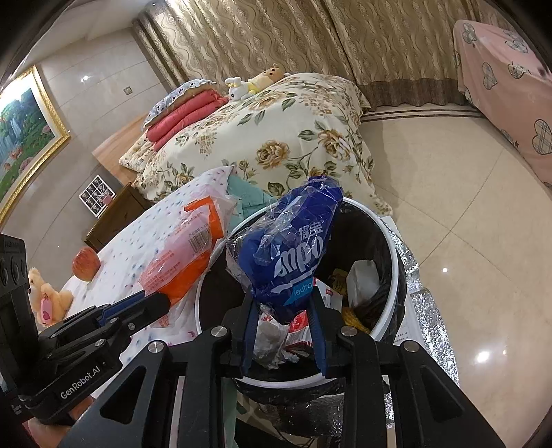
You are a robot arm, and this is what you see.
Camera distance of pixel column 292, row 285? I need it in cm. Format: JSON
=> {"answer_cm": 9.8}
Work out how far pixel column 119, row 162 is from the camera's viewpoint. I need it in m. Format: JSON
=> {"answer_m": 1.270}
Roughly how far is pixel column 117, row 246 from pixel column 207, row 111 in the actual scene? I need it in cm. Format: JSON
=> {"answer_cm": 110.7}
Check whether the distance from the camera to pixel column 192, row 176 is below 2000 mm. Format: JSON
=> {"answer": true}
